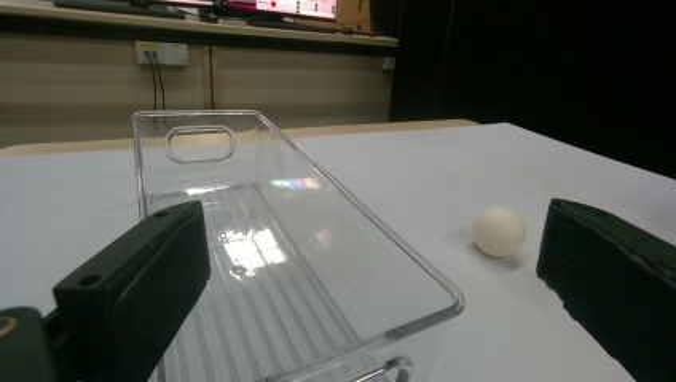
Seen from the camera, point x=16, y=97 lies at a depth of 1.135 meters.
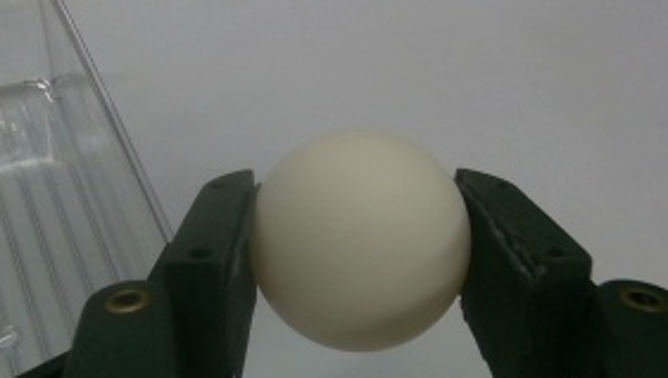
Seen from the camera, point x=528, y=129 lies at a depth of 0.324 meters.
